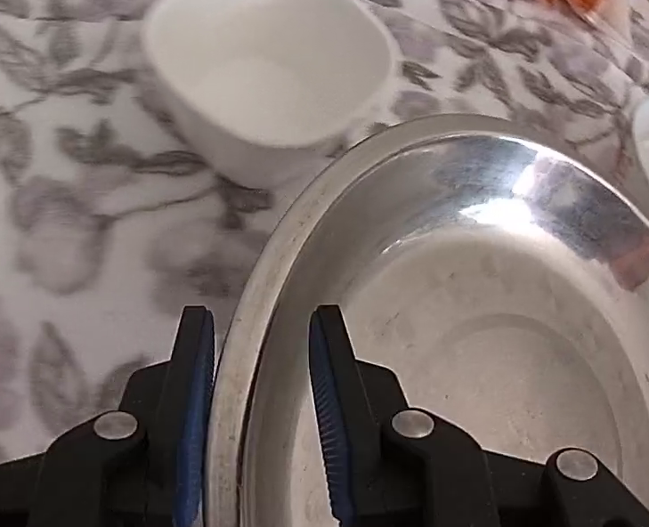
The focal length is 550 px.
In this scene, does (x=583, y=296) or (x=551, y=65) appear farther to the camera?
(x=551, y=65)

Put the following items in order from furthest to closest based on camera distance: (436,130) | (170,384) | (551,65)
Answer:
(551,65) > (436,130) > (170,384)

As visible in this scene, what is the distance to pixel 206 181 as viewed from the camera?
0.266 meters

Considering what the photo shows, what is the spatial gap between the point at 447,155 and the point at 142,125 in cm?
17.1

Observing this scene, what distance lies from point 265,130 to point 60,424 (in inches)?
7.07

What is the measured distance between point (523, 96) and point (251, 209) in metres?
0.206

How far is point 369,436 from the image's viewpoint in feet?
0.279

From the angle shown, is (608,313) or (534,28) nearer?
(608,313)

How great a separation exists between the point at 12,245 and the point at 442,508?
0.232 m

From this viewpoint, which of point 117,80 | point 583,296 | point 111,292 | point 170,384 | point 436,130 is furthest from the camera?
point 117,80

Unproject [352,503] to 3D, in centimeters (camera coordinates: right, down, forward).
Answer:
(0.5, 3.5, 7.5)

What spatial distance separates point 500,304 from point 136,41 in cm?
24.3

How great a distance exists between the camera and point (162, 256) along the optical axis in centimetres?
24.6

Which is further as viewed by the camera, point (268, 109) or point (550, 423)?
point (268, 109)

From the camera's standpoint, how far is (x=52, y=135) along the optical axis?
25.3 centimetres

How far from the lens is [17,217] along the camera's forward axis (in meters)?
0.234

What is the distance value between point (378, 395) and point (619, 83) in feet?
1.261

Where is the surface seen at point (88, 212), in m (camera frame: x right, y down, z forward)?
(-0.113, -0.023, 0.244)

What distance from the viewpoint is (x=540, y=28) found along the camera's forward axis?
368mm

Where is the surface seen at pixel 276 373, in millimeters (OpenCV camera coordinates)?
(-12, 29, 142)

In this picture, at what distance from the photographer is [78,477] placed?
0.067m

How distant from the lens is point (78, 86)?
0.878ft

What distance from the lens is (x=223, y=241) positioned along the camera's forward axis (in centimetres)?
25.7
